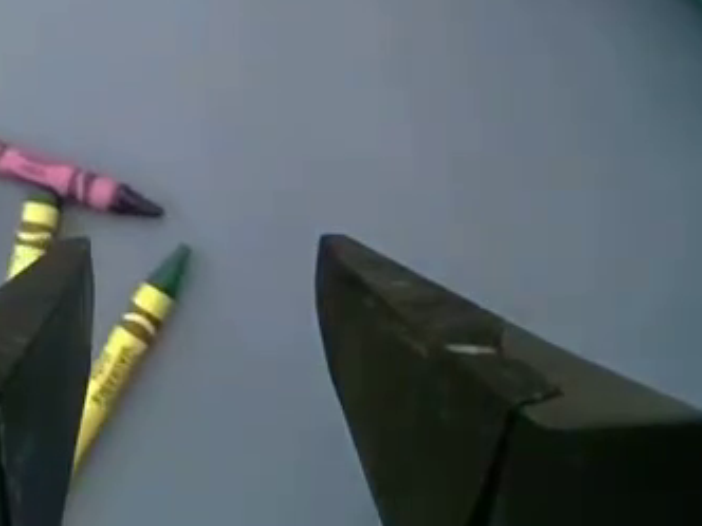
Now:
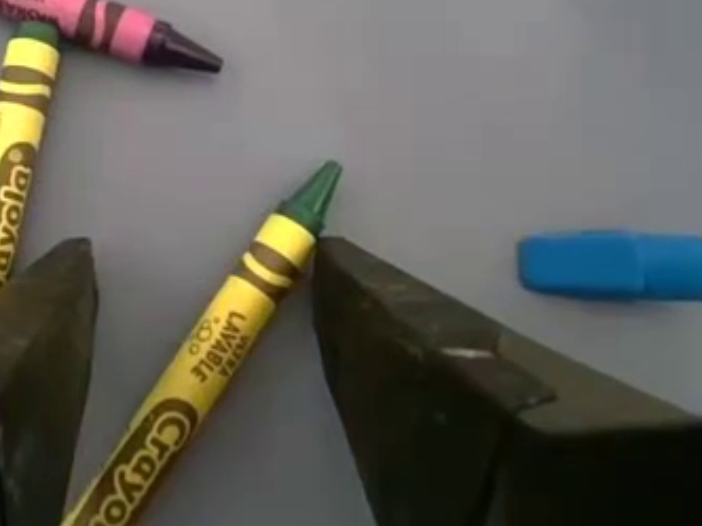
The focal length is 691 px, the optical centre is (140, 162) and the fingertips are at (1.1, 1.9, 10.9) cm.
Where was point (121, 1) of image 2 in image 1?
[96, 171]
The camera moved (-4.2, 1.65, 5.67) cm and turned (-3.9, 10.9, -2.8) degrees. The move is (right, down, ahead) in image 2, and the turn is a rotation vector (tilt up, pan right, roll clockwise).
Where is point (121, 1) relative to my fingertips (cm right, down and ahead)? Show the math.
In image 1: (96, 171)
Lens distortion: small
Corrected for the turn = (96, 171) rotated by (3.9, -10.9, 2.8) degrees = (-39, 118)
Shift in x = -39 - 121 = -160 px
Pixels from centre = -39 - 140 = -179 px
Depth = (focal length * move right - pixels from centre * move ahead) / shift = (691 * (-4.2) - (-179) * 5.67) / (-160) = (-2902.2 - (-1014.93)) / (-160) = -1887.27 / (-160) = 11.8 cm
Right of the camera = (x - centre x) * depth / focal length = (121 - 140) * 11.8 / 691 = -0.3 cm
Down from the camera = (y - centre y) * depth / focal length = (1 - 162) * 11.8 / 691 = -2.7 cm
From the fingertips = (right, down, depth) - fingertips = (-0.3, -2.7, 11.8) - (1.1, 1.9, 10.9) = (-1.4, -4.6, 0.9) cm
Is that point where the fingertips would close? no
